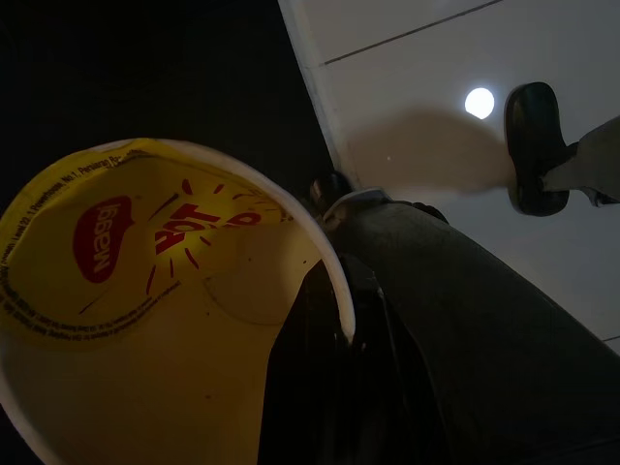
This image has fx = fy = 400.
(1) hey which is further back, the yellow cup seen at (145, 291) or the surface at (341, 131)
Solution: The surface at (341, 131).
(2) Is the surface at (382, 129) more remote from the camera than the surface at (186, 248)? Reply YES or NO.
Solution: YES.
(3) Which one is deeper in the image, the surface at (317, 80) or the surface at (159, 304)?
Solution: The surface at (317, 80).
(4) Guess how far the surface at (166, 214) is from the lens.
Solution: 4.5 inches.
